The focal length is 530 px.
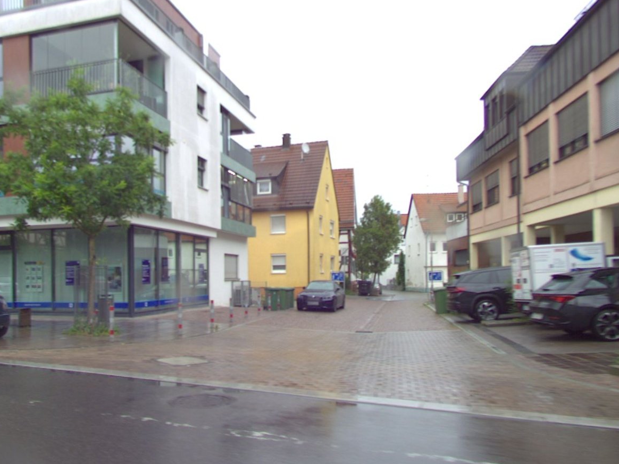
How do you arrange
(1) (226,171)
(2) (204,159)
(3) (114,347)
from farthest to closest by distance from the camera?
(1) (226,171) → (2) (204,159) → (3) (114,347)

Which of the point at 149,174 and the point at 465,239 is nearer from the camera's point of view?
the point at 149,174

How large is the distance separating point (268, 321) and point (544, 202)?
1043cm

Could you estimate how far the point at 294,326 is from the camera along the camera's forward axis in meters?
17.9

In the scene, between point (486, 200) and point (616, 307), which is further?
point (486, 200)

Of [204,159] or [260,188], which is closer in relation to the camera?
[204,159]

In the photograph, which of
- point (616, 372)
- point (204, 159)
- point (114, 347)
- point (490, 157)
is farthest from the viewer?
point (490, 157)

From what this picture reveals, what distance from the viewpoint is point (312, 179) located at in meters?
39.1

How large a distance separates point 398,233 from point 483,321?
108 ft

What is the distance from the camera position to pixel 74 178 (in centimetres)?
1191

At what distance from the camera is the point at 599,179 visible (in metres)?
15.8

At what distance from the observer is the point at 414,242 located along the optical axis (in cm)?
6256

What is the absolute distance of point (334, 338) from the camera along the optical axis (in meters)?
14.1

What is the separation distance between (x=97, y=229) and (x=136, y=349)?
3.95 metres

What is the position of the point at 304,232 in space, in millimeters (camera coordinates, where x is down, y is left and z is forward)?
(23, 392, 37175)

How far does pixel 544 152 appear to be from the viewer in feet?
66.5

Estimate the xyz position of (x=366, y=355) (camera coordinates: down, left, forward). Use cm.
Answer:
(239, -110, 1061)

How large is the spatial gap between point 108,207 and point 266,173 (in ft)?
86.6

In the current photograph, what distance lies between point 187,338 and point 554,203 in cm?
1302

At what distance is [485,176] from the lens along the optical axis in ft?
99.8

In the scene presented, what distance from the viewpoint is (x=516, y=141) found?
2171 centimetres

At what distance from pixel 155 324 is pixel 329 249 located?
26.9 meters

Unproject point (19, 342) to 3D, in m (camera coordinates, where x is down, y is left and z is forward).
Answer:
(2.43, 6.58, 11.25)
